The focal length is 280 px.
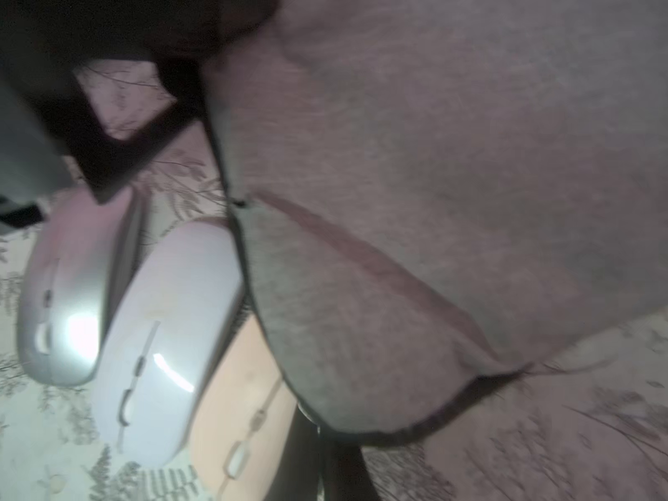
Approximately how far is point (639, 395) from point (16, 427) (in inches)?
12.17

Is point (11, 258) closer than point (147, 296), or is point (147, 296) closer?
point (147, 296)

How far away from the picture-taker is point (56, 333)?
137 millimetres

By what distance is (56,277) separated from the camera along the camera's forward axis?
0.144 metres

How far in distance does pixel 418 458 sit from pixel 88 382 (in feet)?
0.542

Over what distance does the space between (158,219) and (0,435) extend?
0.141 metres

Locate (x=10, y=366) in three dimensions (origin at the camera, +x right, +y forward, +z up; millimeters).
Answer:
(-194, 158, -65)

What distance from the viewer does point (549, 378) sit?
129mm

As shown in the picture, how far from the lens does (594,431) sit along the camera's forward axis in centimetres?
12.4

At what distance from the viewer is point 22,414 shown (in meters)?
0.150

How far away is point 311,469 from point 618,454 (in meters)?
0.137

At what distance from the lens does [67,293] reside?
0.463 feet

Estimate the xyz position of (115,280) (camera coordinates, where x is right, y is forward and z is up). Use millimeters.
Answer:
(-120, 147, -15)

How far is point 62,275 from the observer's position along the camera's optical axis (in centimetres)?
14.4

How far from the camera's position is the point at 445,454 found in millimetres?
127

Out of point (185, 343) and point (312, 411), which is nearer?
point (312, 411)

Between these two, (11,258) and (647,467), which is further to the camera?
(11,258)
